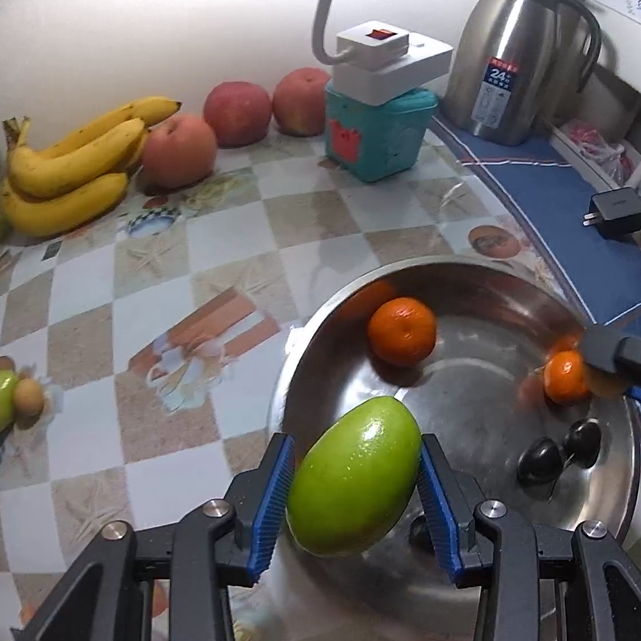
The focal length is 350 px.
1. A robot reported the green fruit near (351, 490) as the more distant object compared with the peach-coloured fruit near (297, 95). Was that report accurate?
no
2. If someone named the wrong side of the orange near (402, 327) for the peach-coloured fruit near (297, 95) from the camera's view, which side would the error say: right or left?
right
3. Assuming they are the same real size, which would fill less of this camera's frame, the green fruit near (351, 490) or the peach-coloured fruit near (297, 95)?
the peach-coloured fruit
4. A scan reads the image's pixels row by row starting from the bottom. Which does it reach first, the green fruit near (351, 490) or the orange near (402, 327)?
the green fruit
5. If you push the bowl near (501, 325) toward the centre of the photo, on which side of it are you, right or left?
right
